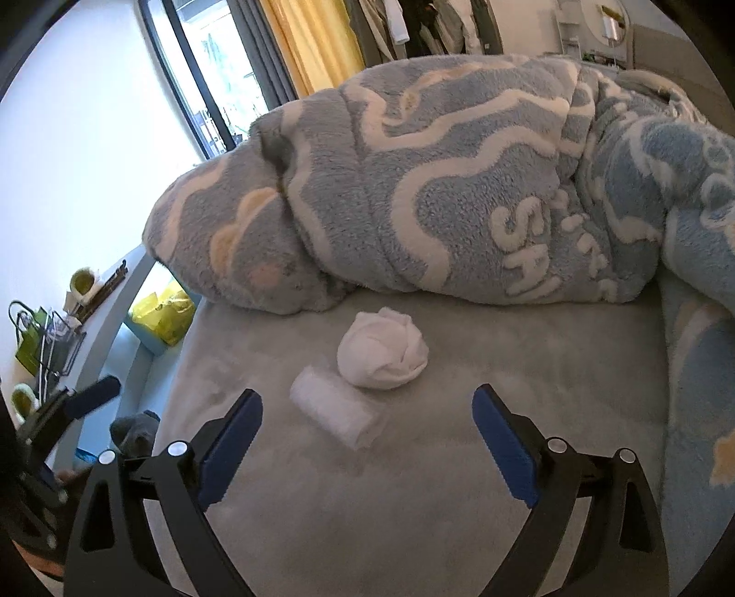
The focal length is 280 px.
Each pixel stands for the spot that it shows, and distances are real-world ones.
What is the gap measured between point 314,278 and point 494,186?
16.2 centimetres

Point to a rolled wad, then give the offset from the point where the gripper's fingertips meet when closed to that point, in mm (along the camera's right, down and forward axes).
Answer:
(338, 413), offset (-19, 27, 34)

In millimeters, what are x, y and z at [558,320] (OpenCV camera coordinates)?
(156, 9, 192)

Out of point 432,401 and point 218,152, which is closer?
point 432,401

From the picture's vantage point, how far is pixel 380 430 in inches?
6.75

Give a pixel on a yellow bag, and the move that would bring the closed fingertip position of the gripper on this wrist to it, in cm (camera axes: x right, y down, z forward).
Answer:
(161,317), offset (-87.3, -0.5, 83.8)

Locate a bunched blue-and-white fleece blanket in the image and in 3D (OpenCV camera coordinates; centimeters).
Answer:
(437, 184), at (4.9, -8.8, 17.9)

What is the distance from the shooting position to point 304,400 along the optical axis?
176mm

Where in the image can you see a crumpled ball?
[382,349]

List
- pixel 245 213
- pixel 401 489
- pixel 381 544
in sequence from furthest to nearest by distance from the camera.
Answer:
pixel 245 213, pixel 401 489, pixel 381 544

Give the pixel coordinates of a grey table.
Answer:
[106, 322]

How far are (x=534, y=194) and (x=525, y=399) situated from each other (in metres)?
0.145

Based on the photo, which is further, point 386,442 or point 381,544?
point 386,442

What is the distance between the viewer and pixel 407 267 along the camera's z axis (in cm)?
19.5

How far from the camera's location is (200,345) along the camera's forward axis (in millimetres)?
264

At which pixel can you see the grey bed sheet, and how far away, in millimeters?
[414, 482], 143 millimeters

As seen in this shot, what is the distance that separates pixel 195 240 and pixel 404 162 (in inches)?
6.66

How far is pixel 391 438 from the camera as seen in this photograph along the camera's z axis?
0.167 m

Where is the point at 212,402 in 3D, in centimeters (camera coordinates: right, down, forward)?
(-13.6, 8.1, 21.1)

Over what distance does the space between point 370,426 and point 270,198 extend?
0.603ft

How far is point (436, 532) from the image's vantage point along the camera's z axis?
0.117 m

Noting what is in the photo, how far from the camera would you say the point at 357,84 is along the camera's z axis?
206 millimetres

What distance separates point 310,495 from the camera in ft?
0.484
